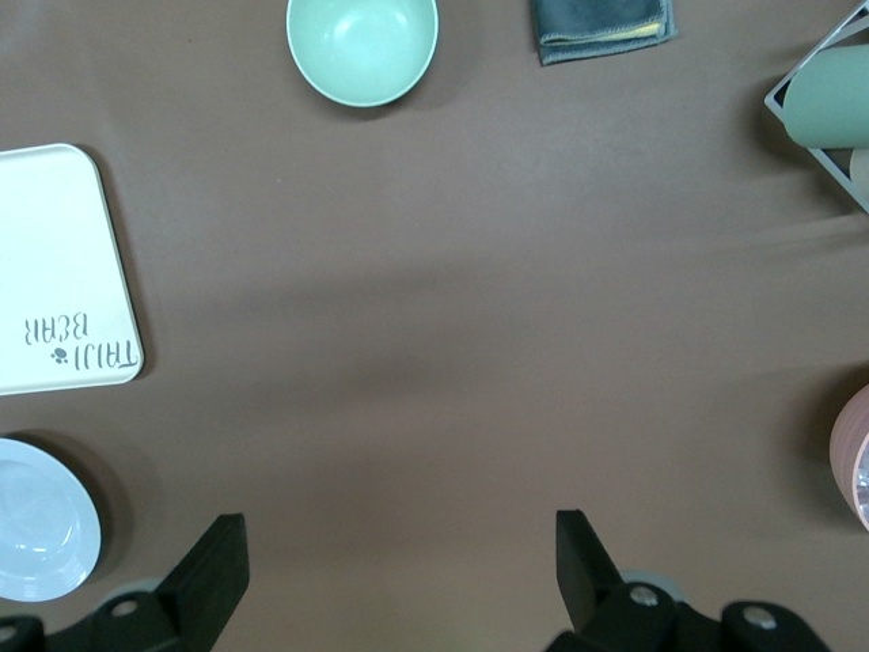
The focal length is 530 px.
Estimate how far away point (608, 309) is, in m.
0.548
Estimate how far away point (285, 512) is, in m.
0.632
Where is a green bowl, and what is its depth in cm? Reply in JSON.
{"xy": [363, 50], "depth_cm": 50.6}
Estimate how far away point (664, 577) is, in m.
0.609
